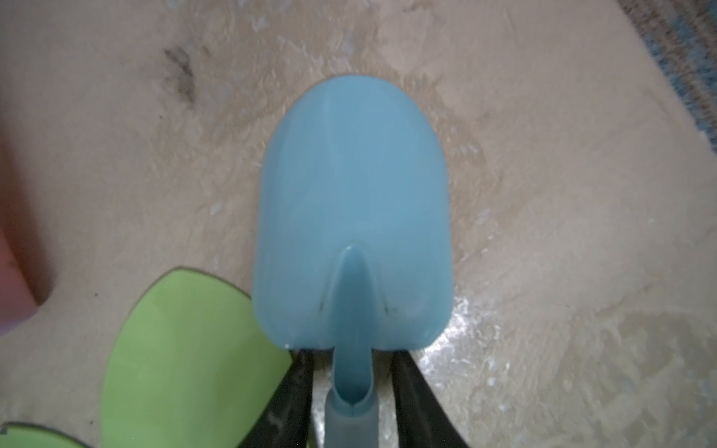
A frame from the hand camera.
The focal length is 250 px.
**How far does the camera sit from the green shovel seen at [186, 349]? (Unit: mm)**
99 mm.

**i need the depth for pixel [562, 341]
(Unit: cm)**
10.0 cm.

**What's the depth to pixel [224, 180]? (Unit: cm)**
9.5 cm.

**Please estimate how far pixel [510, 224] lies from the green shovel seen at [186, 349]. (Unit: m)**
0.135 m.

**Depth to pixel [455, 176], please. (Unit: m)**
0.096 m.

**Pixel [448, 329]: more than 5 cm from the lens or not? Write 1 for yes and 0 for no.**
1

